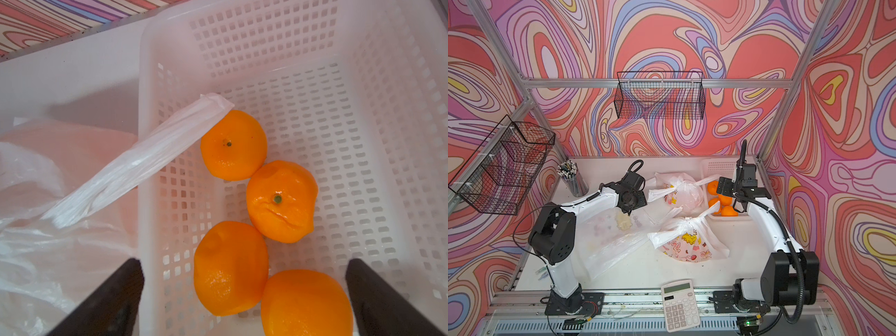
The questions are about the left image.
Q: To center the gripper on the white perforated plastic basket near (x=425, y=149), go left or right?
A: Right
Q: How much further along its pointing direction must the tool tip go to reach the level of the white perforated plastic basket near (x=425, y=149)?
A: 11.9 centimetres
